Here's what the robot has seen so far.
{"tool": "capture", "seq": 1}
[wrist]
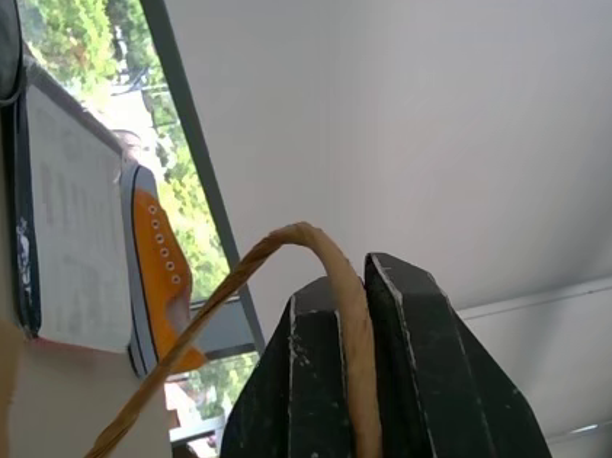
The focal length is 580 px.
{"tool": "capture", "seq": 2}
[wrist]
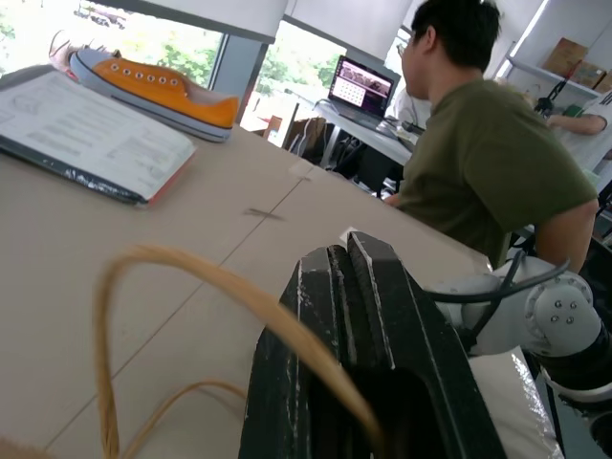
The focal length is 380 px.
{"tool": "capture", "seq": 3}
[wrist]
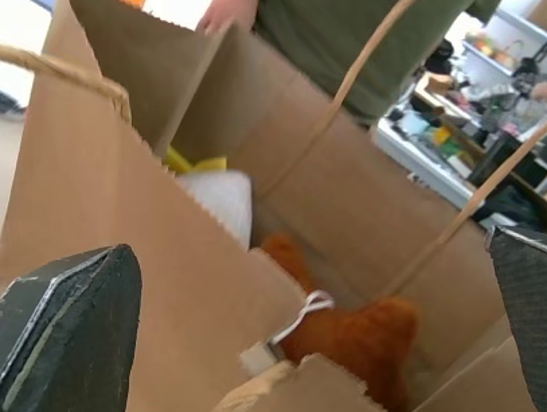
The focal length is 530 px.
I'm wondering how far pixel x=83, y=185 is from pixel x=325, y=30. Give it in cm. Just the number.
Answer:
75.8
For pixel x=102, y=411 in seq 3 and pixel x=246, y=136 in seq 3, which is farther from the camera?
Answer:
pixel x=246, y=136 in seq 3
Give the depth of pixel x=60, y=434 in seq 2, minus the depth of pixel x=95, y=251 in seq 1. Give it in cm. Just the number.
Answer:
-30.0
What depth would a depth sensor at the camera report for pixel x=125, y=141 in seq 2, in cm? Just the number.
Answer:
46.0
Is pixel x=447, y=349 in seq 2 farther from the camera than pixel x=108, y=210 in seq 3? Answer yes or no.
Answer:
No
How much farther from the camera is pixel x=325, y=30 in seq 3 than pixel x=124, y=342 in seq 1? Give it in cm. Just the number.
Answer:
35.4
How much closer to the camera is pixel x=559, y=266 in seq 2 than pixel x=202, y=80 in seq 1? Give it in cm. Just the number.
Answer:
58.1
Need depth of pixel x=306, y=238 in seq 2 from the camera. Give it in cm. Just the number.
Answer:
50.3
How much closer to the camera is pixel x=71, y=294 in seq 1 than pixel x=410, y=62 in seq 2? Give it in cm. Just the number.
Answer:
44.6
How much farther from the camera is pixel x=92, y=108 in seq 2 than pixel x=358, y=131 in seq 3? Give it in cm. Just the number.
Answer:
11.4
